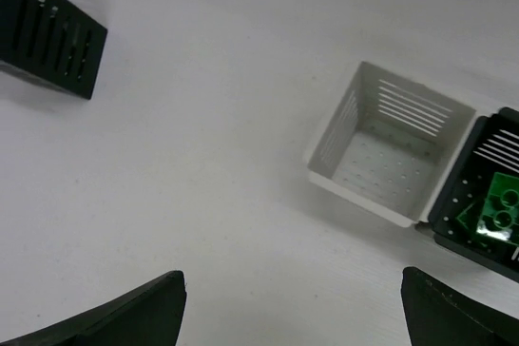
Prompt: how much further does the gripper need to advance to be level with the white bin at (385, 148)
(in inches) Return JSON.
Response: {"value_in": 7.0}

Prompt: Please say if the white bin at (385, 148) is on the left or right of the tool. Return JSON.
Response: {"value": "right"}

